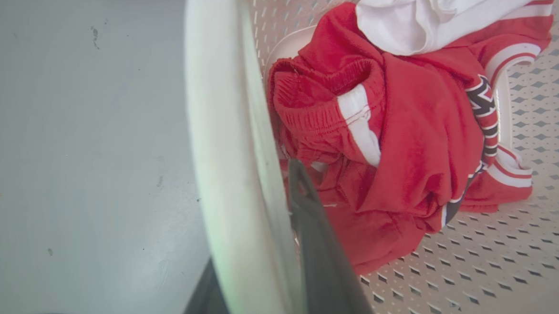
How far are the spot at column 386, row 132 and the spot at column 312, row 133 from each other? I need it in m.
~0.047 m.
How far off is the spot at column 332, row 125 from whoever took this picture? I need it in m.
~0.146 m.
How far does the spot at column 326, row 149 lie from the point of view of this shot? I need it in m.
~0.161 m.
